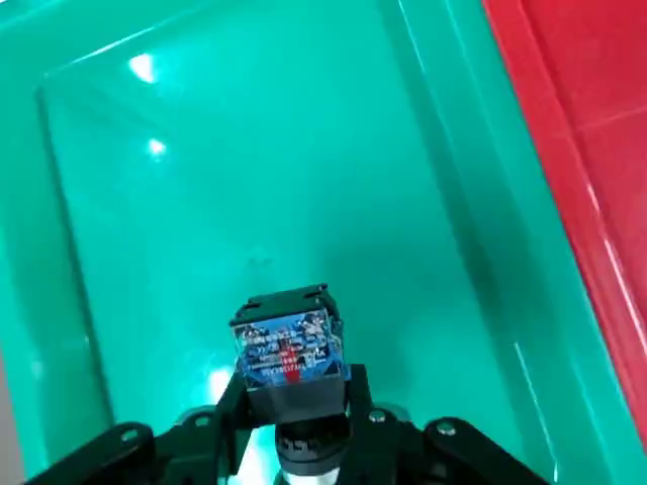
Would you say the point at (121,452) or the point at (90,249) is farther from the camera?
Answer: point at (90,249)
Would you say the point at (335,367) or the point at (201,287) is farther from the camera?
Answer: point at (201,287)
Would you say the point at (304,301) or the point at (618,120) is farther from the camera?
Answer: point at (618,120)
